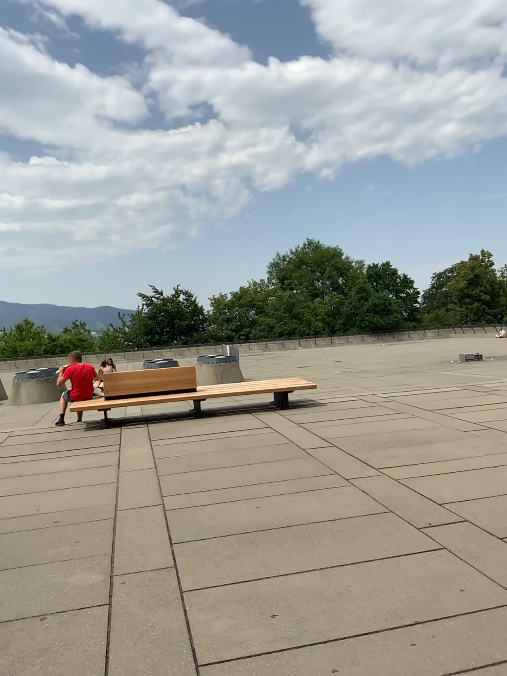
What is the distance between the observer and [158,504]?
4773 millimetres

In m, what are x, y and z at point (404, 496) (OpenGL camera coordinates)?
(1.21, -1.30, -4.55)

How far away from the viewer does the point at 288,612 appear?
2.90 meters

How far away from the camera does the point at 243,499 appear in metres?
4.75

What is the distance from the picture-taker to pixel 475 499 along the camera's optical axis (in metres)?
4.36

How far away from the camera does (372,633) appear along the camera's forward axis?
8.75 feet

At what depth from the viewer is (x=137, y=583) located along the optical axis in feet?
11.0

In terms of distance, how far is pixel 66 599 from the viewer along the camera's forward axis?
3.19m

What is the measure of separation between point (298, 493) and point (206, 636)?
2.16 meters

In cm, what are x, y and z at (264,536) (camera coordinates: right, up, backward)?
(7, -140, -393)

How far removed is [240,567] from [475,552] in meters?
1.45

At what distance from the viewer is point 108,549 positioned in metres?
3.87

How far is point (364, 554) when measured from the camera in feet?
11.6

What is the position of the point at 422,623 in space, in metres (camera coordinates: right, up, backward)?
(0.81, -1.39, -2.73)
